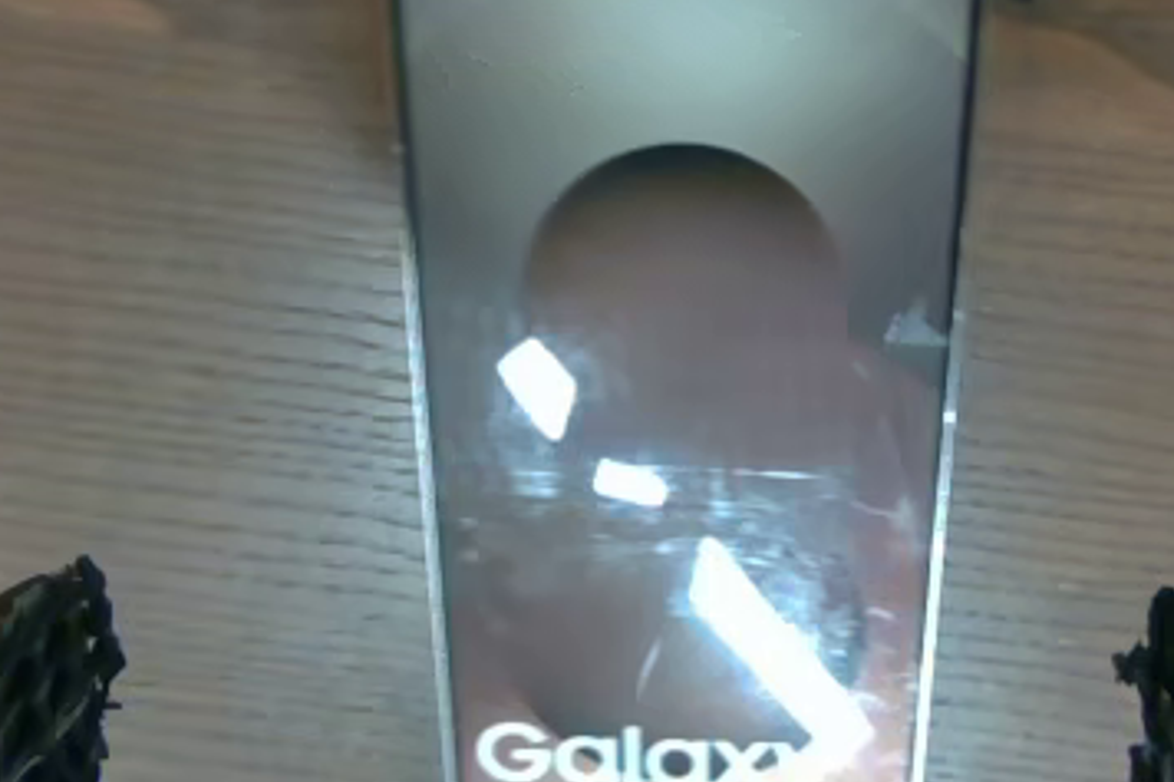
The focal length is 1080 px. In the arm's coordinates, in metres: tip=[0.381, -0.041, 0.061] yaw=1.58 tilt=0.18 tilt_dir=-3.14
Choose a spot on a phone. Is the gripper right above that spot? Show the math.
Phone: at (684, 97)
Where the gripper would land: (638, 389)
Offset right in the picture ≈ 0.005 m
Offset up in the picture ≈ 0.042 m
Picture right, in the arm's axes = (cos(yaw), sin(yaw)) = (cos(1.58), sin(1.58)) = (-0.009, 1.000)
Picture up, in the arm's axes = (-sin(yaw), cos(yaw)) = (-1.000, -0.009)
Move = offset right · picture right + offset up · picture up = 0.005 · (-0.009, 1.000) + 0.042 · (-1.000, -0.009) = (-0.042, 0.005) m
New position = tip + move = (0.381, -0.041) + (-0.042, 0.005) = (0.339, -0.036) m
Length of the move = √((-0.042)² + 0.005²) = 0.042 m
Lined up (within 0.02 m)? 0.042 ≥ 0.02, so no
